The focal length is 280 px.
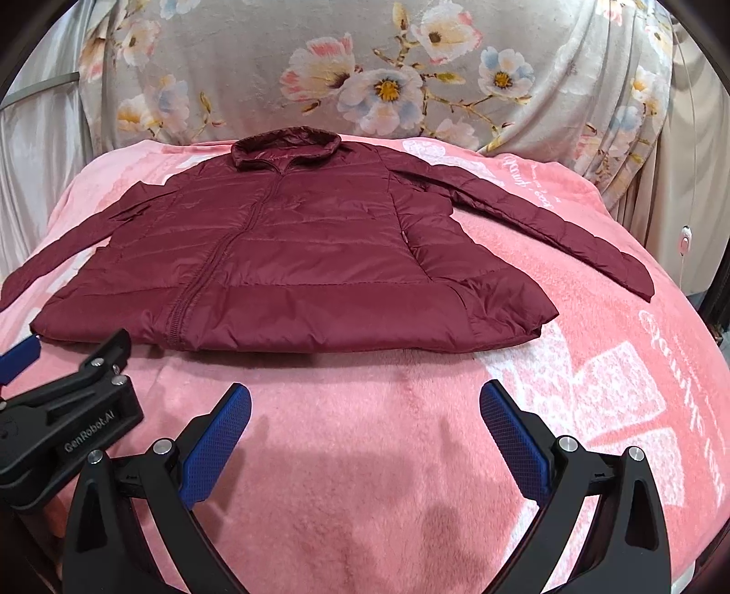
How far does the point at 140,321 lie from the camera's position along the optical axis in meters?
0.151

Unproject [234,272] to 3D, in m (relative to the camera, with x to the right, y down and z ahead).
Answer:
(-0.103, -0.026, 0.201)

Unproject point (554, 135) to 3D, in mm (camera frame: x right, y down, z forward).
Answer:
(531, -483, 555)

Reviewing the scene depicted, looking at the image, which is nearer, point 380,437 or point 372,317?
point 380,437

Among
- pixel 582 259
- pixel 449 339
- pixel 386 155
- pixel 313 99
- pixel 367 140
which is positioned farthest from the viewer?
pixel 367 140

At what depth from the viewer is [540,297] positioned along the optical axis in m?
0.180

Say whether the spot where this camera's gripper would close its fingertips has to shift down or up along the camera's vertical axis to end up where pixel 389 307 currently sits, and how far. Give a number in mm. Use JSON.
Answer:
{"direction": "up", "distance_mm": 36}

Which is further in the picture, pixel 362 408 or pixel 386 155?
pixel 386 155

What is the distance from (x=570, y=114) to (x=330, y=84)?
2.154 feet

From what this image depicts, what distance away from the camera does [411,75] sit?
1.676 ft

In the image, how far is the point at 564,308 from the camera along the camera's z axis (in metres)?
0.235

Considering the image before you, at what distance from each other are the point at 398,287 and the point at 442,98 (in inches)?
25.89

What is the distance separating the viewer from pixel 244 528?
9.8 cm

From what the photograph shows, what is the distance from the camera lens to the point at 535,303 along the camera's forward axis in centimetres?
17.9

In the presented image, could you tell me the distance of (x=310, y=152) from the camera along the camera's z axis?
1.695 feet

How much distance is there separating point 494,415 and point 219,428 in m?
0.101

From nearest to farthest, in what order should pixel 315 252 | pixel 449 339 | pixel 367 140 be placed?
pixel 449 339 < pixel 315 252 < pixel 367 140

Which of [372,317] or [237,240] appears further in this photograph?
[237,240]

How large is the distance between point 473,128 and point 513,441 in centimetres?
79.8

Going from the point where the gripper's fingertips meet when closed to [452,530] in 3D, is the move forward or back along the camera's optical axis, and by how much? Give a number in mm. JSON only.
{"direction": "back", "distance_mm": 25}

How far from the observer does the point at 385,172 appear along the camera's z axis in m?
0.447

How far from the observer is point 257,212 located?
1.083 ft

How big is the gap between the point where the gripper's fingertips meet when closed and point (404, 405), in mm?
46

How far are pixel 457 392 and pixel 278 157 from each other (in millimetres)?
559

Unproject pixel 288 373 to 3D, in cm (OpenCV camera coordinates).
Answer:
(-5.1, 4.4, 17.5)

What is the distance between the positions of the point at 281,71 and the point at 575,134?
31.94 inches

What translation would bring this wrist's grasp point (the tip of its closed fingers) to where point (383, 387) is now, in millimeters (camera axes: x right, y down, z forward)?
(10, 14, 42)
